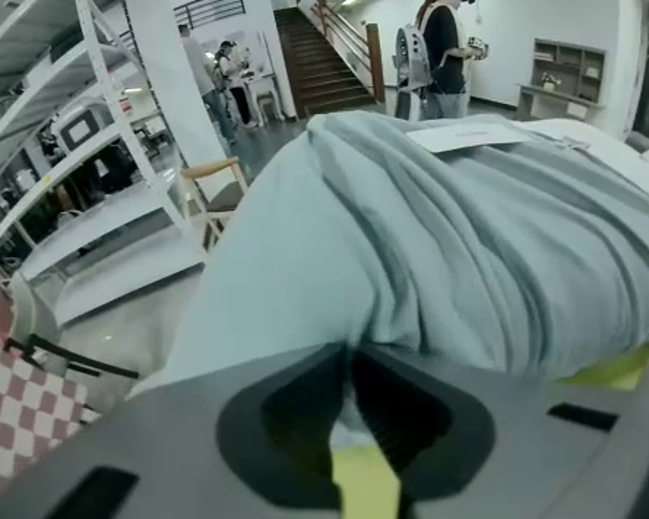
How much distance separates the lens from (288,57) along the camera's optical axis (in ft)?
7.970

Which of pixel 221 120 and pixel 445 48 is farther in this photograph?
pixel 221 120

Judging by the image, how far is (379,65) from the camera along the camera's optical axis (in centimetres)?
272.9

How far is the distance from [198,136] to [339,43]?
4465 millimetres

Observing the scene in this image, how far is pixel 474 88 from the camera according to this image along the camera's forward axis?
7.857ft

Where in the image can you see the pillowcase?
(491, 246)

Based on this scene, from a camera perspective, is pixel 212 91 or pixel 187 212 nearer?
pixel 187 212

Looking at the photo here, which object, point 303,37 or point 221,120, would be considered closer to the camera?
point 221,120

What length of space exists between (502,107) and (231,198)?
377.6 cm

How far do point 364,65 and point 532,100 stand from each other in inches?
110.66

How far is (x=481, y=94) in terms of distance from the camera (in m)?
2.355

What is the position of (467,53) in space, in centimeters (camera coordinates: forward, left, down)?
(90.3, -90.8, -133.5)

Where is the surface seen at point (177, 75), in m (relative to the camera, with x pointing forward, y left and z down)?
(0.993, 0.964, -1.125)

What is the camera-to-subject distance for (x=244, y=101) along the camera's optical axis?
323.1 cm

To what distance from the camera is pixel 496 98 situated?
7.181 ft

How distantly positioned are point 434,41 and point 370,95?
2.742 m

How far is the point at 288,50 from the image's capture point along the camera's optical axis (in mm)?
2364

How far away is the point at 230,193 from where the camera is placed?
128.3cm
